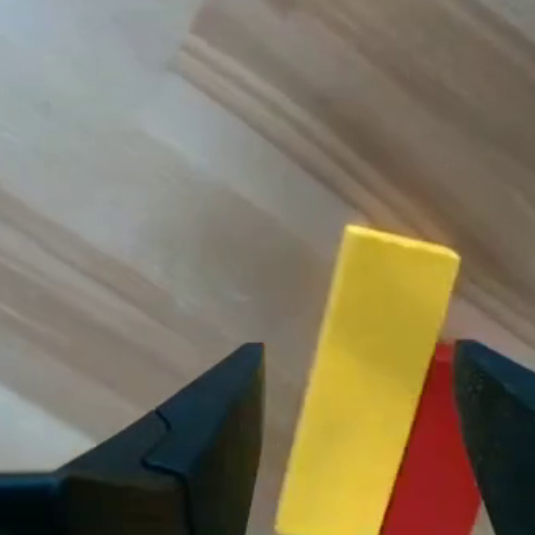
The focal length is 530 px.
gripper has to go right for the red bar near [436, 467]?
yes
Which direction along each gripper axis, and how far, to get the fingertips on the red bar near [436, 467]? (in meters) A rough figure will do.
right by 0.02; down by 0.05; forward by 0.03
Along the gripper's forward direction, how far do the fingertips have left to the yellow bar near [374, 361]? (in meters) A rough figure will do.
0.03
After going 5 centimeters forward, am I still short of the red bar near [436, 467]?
no
